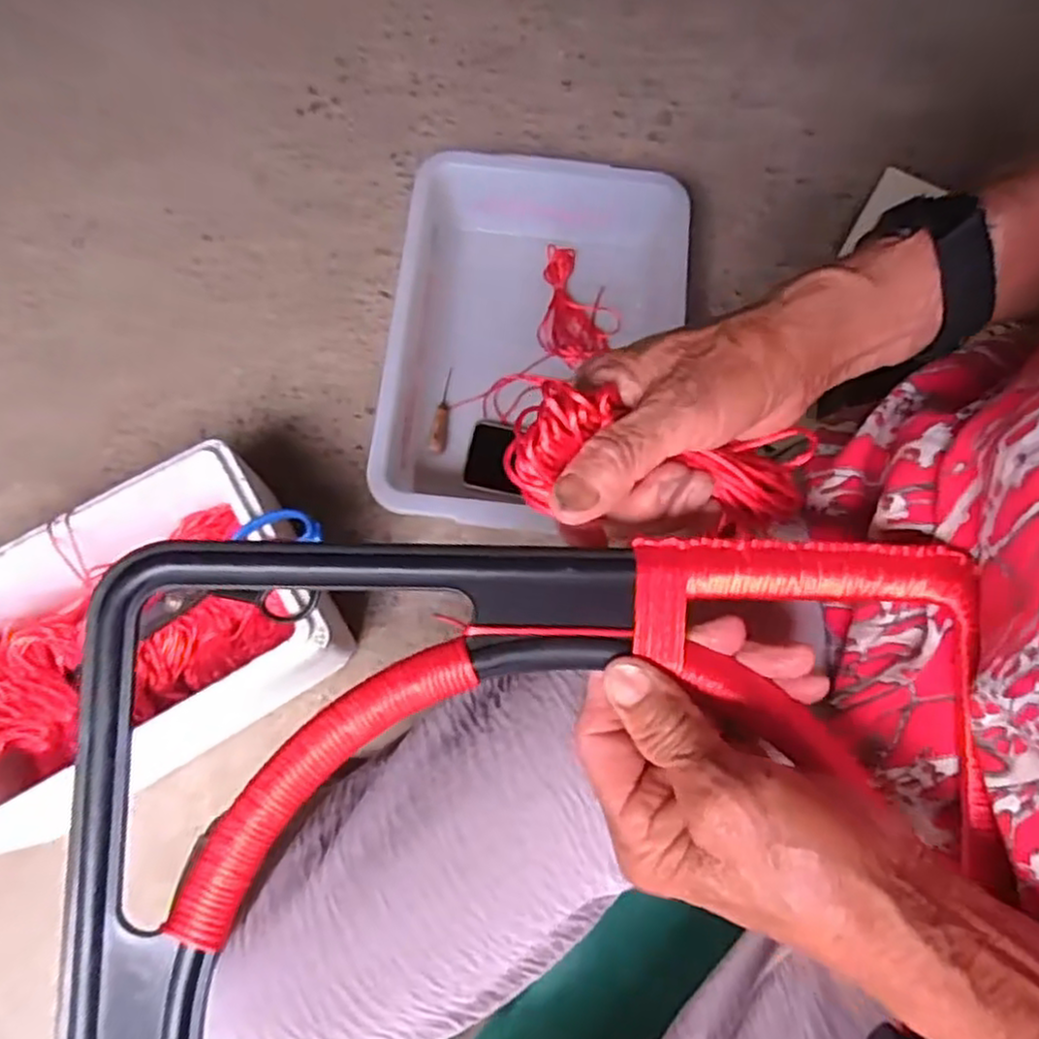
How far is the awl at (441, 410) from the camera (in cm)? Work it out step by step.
Endpoints: (449, 369), (437, 453)
Physical size ≈ 9.4 cm
Apparent size = sqrt((449 - 437)^2 + (453 - 369)^2) = 85 px
Focal length ≈ 720 px
Distance = focal length * physical size / apparent size = 720 * 9.4 / 85 = 79.6 cm
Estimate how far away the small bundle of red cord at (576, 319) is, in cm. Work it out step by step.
Endpoints: (574, 250), (564, 363)
Physical size ≈ 13.3 cm
Apparent size = sqrt((574 - 564)^2 + (363 - 250)^2) = 113 px
Distance = focal length * physical size / apparent size = 720 * 13.3 / 113 = 84.7 cm
